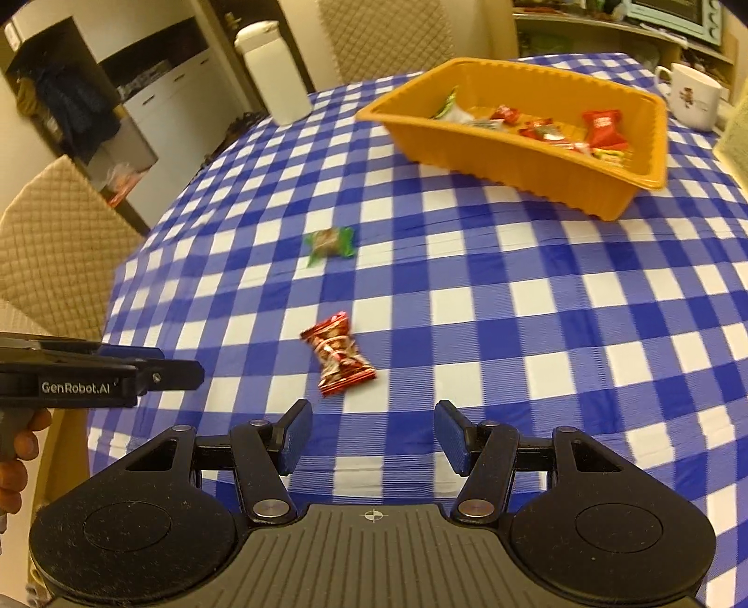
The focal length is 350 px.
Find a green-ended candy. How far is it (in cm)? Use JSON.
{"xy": [329, 243], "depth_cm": 27.6}
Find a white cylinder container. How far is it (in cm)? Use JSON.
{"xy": [276, 75], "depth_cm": 42.7}
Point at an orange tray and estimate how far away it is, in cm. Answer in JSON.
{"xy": [505, 155], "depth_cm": 24.2}
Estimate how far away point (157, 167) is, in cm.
179.5
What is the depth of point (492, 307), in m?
0.220
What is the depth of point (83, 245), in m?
0.682
